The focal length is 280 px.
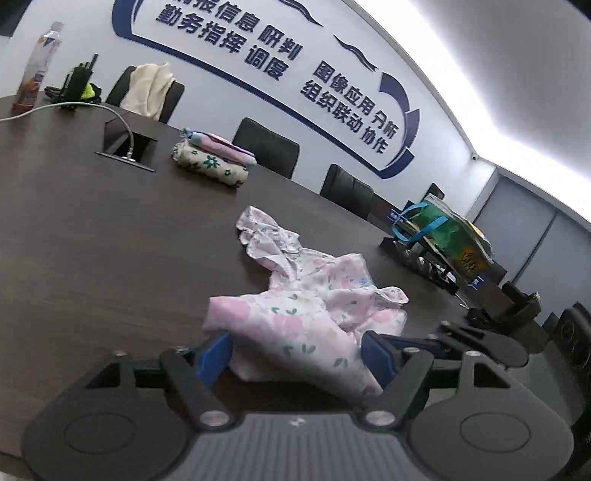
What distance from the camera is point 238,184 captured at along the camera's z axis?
60.0 cm

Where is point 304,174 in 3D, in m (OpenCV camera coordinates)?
(0.103, -0.742, 3.140)

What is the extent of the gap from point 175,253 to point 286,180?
1059mm

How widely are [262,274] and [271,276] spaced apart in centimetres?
2.7

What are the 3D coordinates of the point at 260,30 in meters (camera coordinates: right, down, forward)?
(-0.336, -2.031, 2.138)

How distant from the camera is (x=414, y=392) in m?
0.07

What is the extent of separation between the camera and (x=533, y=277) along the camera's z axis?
309.3cm

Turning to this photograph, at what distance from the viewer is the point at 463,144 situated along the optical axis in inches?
152.28

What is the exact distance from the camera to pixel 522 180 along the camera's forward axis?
11.222 ft

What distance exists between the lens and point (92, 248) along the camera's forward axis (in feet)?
0.62

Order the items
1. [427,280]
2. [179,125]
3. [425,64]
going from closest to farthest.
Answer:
[427,280] → [179,125] → [425,64]

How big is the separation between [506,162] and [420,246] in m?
4.01

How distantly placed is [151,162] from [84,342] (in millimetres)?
429

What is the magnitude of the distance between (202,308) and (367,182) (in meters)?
3.56

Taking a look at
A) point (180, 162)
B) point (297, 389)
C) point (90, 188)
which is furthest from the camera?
point (180, 162)

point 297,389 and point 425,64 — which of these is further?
point 425,64

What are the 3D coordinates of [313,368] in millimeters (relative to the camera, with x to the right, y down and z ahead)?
(10, 71, 146)

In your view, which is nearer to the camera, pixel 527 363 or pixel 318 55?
pixel 527 363

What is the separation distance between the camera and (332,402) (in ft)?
0.61

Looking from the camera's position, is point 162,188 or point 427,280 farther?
point 427,280

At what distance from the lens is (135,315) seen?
6.37 inches

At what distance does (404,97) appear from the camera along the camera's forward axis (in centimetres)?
308.4

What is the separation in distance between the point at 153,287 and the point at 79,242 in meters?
0.08
